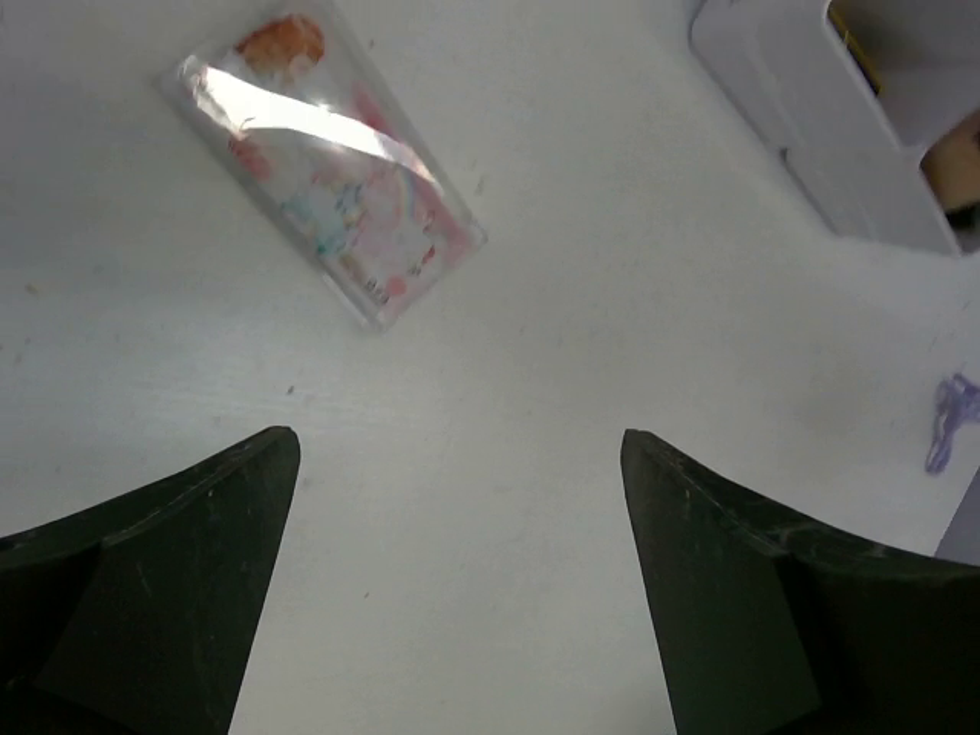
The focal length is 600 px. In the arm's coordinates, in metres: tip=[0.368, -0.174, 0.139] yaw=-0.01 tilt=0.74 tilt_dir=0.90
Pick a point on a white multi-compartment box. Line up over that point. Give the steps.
White multi-compartment box: pixel (852, 146)
Where the gripper would land: (326, 333)
Gap right in the image ≈ 0.241 m
Gap up in the image ≈ 0.076 m
Image right, in the arm's axes = (cos(yaw), sin(yaw)) = (cos(-0.01), sin(-0.01)) = (1.000, -0.010)
Image up, in the arm's axes = (-sin(yaw), cos(yaw)) = (0.010, 1.000)
Move = gap right × image right + gap up × image up = 0.241 × (1.000, -0.010) + 0.076 × (0.010, 1.000) = (0.242, 0.074) m
New position = tip + move = (0.368, -0.174) + (0.242, 0.074) = (0.610, -0.100) m
Distance to move = √(0.242² + 0.074²) = 0.253 m
Lined up already (within 0.02 m)? 0.253 ≥ 0.02, so no
